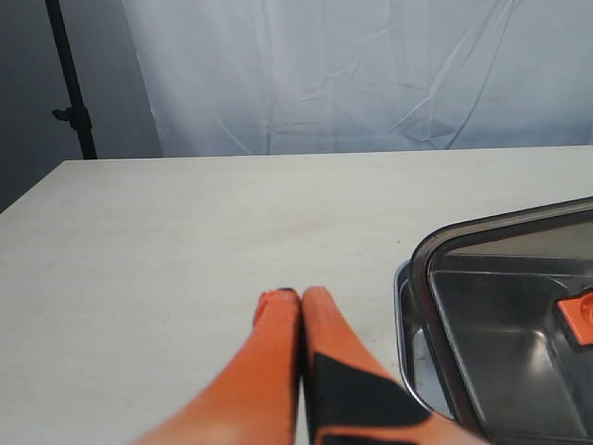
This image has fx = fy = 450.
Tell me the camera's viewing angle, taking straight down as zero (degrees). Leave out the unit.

57

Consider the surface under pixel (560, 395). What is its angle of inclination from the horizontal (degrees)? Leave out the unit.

2

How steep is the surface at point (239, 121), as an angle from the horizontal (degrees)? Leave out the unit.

90

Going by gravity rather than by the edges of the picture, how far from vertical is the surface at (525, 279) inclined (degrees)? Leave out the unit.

6

